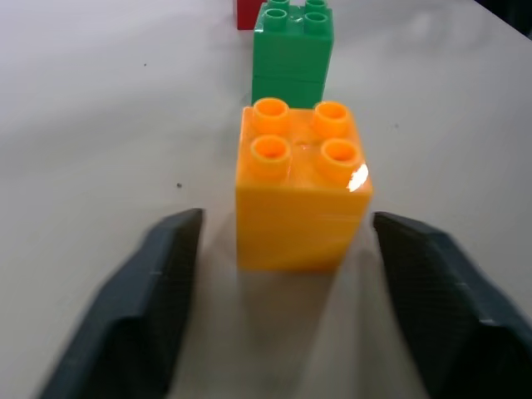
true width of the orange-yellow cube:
3.2 centimeters
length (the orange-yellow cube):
4.8 centimeters
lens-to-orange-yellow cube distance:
7.7 centimeters
